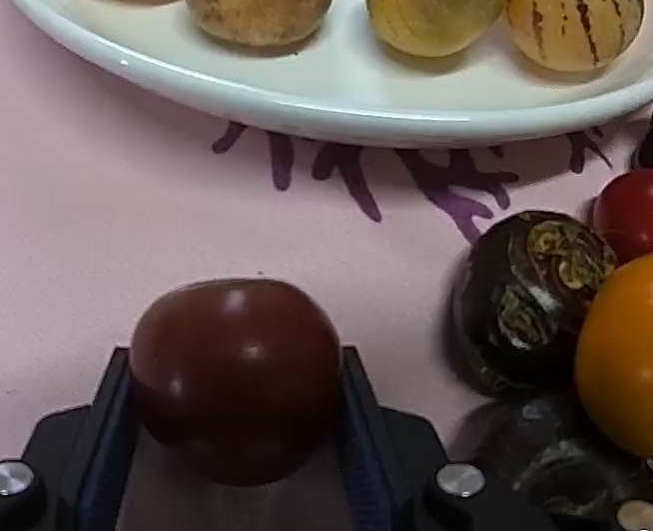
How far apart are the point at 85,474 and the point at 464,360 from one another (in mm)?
85

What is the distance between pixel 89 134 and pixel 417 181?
8.7cm

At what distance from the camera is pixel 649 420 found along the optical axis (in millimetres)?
88

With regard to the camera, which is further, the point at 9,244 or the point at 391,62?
the point at 391,62

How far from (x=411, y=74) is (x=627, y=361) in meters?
0.102

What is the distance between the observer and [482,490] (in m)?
0.082

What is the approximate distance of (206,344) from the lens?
9.7 centimetres

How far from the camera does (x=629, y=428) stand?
0.091 m

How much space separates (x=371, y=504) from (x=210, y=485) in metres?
0.043

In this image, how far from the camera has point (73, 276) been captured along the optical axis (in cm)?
13.4

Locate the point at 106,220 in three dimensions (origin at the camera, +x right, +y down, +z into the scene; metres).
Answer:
(-0.053, -0.011, 0.142)

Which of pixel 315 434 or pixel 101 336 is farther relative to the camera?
pixel 101 336

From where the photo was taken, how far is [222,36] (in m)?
0.153

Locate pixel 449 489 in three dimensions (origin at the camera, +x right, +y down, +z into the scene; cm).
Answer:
(1.8, 3.1, 8.2)

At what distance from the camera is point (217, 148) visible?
15.3cm

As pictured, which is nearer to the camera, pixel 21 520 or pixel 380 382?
pixel 21 520

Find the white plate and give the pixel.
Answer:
(153,51)

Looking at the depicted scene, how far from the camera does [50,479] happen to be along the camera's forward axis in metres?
0.079
